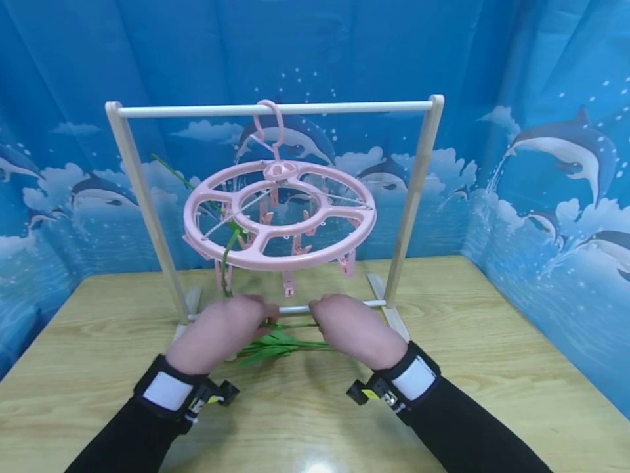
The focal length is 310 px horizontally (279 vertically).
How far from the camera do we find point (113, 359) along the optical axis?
54.9 cm

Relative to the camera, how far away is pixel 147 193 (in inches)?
17.63

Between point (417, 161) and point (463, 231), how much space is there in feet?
1.353

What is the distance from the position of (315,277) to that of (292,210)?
7.97 inches

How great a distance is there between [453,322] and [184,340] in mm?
534

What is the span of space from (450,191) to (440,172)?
0.226ft

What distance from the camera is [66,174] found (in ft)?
1.874

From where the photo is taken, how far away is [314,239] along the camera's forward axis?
2.532 feet

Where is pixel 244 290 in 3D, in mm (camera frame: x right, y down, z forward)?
(-165, 140, 715)

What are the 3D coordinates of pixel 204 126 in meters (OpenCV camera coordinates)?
(-0.198, -0.219, 0.549)

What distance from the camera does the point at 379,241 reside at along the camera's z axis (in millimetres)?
809

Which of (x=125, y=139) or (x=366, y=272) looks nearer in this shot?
(x=125, y=139)

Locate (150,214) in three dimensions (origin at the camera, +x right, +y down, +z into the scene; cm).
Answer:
(-25.4, -3.8, 46.7)

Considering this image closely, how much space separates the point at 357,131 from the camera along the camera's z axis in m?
0.590

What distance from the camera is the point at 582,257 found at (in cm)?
52.0

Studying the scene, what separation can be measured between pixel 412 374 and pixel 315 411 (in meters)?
0.205

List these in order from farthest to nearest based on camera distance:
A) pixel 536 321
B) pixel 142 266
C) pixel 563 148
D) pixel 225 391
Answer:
pixel 142 266
pixel 536 321
pixel 563 148
pixel 225 391

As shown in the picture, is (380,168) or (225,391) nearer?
(225,391)

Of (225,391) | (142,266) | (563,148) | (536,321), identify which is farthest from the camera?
(142,266)

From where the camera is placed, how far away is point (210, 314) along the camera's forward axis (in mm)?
406

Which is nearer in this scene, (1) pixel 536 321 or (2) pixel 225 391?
(2) pixel 225 391

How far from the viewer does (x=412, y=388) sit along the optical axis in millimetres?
363

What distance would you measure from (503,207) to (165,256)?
67.5 cm
